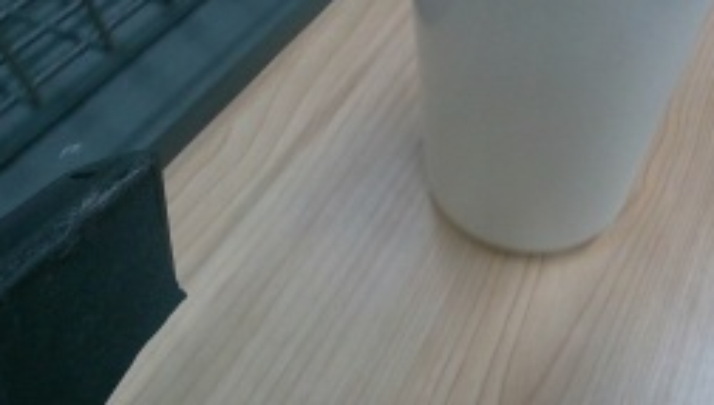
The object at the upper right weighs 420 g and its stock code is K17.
(1) Find which of the spot at <140, 117> and the spot at <630, 284> lies farther from the camera.
Solution: spot at <140, 117>
(2) What depth does the camera see the point at <24, 29> at? Give it in millimeters. No need to be exact. Number only.
Solution: 230
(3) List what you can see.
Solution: A whitish cup, a light wood-grain surface, a black object and a dark item with a grid of bars.
(4) the depth at the cup at <562, 58>? Give it in millimeters. No need to be exact. Number only.
Solution: 120
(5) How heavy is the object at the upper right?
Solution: 420 g
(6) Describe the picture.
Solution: A pale, tapered cup stands on a light wood-grain surface, with a dark object and a dark grid-like item at the left.
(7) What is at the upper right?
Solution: A whitish cup
